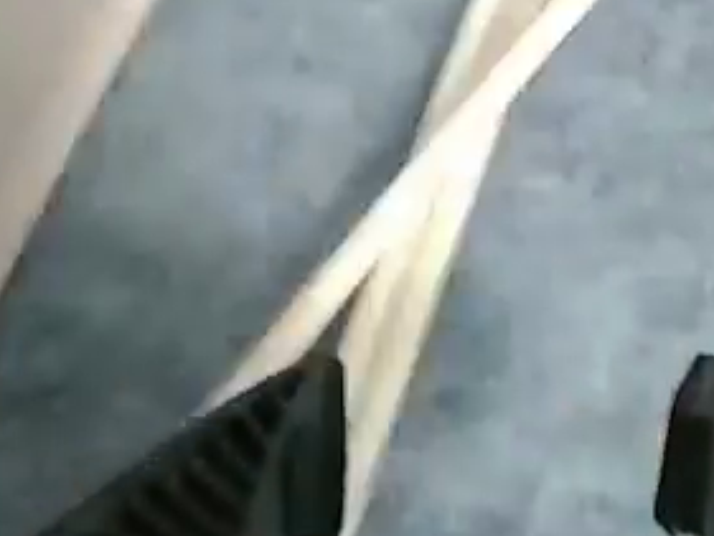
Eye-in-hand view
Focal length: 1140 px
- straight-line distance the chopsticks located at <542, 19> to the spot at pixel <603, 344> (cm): 5.3
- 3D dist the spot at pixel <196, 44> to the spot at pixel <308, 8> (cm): 1.9
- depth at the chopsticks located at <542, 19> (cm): 17.9
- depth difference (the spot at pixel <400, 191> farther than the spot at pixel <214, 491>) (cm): 6.7
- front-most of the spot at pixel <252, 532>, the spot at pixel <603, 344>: spot at pixel <252, 532>
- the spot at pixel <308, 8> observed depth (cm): 18.5
